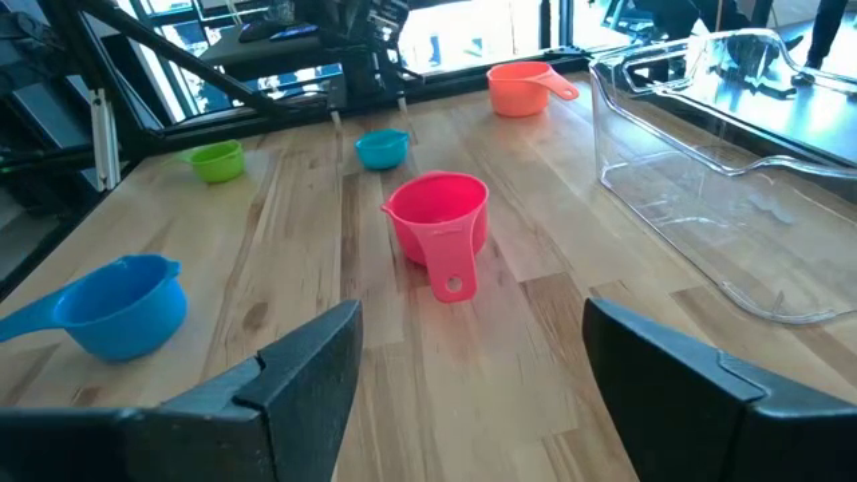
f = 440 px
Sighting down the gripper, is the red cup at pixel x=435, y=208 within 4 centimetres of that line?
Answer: No
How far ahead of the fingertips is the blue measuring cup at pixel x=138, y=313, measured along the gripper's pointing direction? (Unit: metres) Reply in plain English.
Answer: The approach depth from the fingertips to the blue measuring cup at pixel x=138, y=313 is about 0.158 metres.
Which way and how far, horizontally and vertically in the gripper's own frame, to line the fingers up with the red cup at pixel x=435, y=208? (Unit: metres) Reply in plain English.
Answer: The sideways and vertical offset from the gripper's axis to the red cup at pixel x=435, y=208 is 0.012 metres left and 0.049 metres down.
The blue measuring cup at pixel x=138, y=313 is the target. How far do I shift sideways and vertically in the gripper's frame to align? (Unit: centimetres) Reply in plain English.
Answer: The in-plane displacement from the gripper axis to the blue measuring cup at pixel x=138, y=313 amounts to 21.2 centimetres left and 9.1 centimetres down.
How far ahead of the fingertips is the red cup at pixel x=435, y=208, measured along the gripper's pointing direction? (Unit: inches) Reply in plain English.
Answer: The forward distance from the fingertips along the approach axis to the red cup at pixel x=435, y=208 is 10.6 inches.
